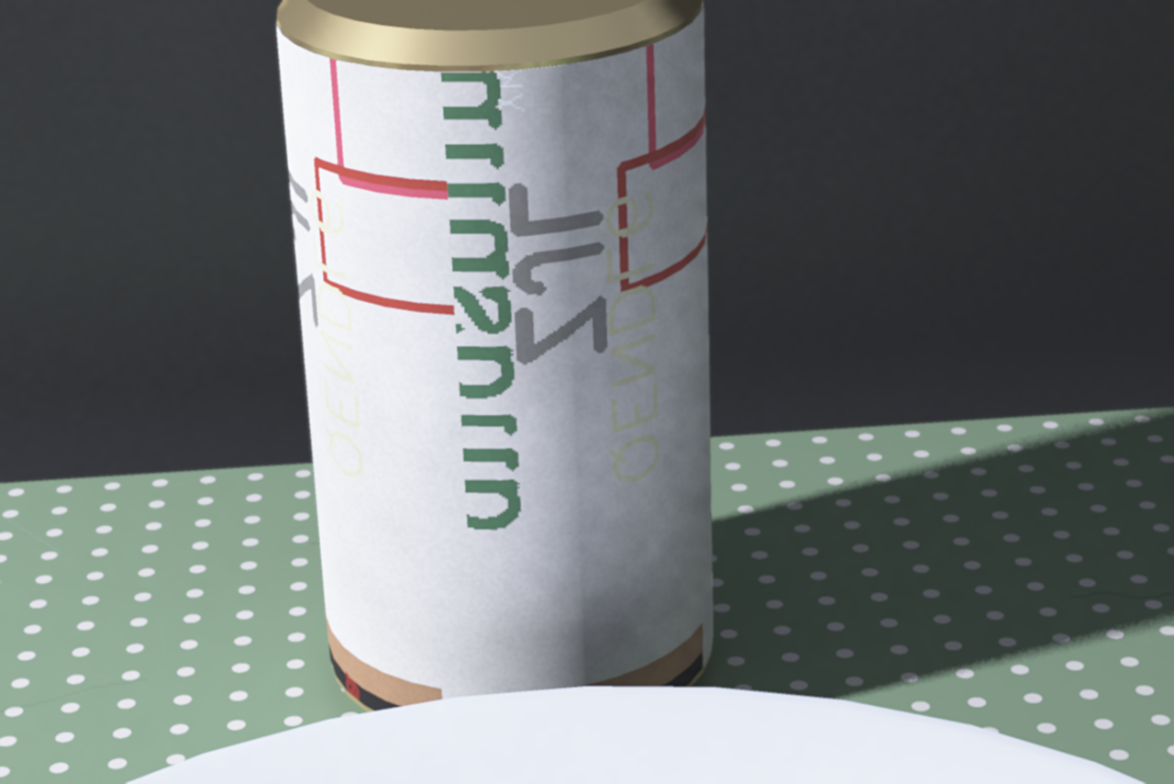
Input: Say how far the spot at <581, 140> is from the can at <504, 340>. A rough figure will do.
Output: 33 millimetres
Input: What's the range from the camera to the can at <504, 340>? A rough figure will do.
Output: 396 millimetres
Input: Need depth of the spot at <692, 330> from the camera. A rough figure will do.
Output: 416 millimetres
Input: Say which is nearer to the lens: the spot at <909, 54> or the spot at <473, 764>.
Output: The spot at <473, 764>
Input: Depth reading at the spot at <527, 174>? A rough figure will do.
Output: 385 millimetres
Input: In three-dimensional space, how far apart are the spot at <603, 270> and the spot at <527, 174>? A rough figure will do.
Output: 20 millimetres
